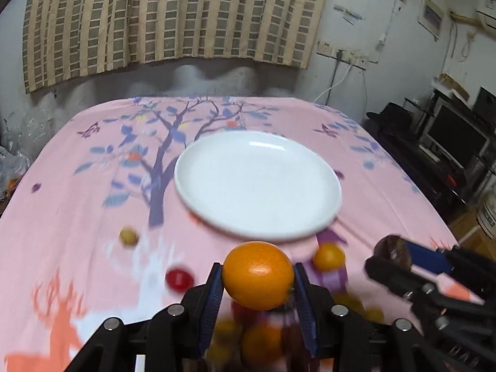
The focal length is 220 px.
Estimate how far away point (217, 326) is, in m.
0.178
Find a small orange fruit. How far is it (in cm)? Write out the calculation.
Pixel: (256, 269)
Edge pixels: (223, 265), (291, 285)
Apparent span = √((291 − 223)² + (285 − 265)²) = 71 px
Physical span ≈ 3.6 cm
Depth = focal length × physical span ÷ apparent span = 220 × 3.6 ÷ 71 = 11.2 cm
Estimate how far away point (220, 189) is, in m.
0.321
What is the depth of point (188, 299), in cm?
8.5
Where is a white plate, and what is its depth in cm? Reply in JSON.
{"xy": [255, 184], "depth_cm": 34.3}
